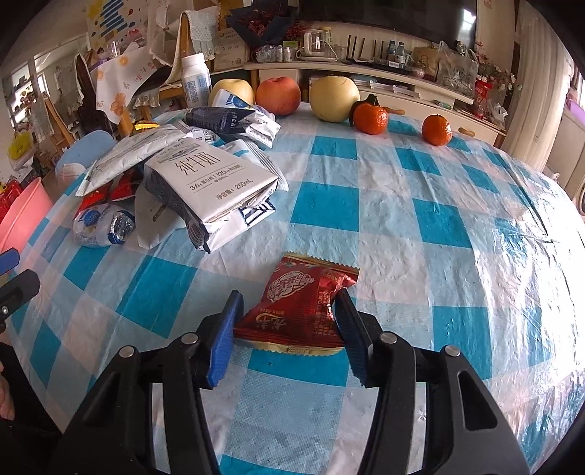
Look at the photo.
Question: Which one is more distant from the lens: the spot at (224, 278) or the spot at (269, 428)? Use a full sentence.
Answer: Depth comparison of the spot at (224, 278) and the spot at (269, 428): the farther is the spot at (224, 278).

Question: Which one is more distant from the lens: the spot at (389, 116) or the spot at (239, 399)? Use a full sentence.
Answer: Depth comparison of the spot at (389, 116) and the spot at (239, 399): the farther is the spot at (389, 116).

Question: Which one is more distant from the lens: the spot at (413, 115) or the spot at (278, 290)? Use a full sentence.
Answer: Depth comparison of the spot at (413, 115) and the spot at (278, 290): the farther is the spot at (413, 115).

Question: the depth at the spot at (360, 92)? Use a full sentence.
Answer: The range from the camera to the spot at (360, 92) is 41.1 inches.

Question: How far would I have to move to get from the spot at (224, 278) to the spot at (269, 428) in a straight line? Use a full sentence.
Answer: distance from the spot at (224, 278) to the spot at (269, 428) is roughly 3.9 inches

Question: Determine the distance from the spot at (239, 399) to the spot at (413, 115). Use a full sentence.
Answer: The vector from the spot at (239, 399) to the spot at (413, 115) has a length of 58.1 inches.

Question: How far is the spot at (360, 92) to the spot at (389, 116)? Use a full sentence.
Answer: In the real scene, the spot at (360, 92) and the spot at (389, 116) are separated by 37.7 inches, point to point.

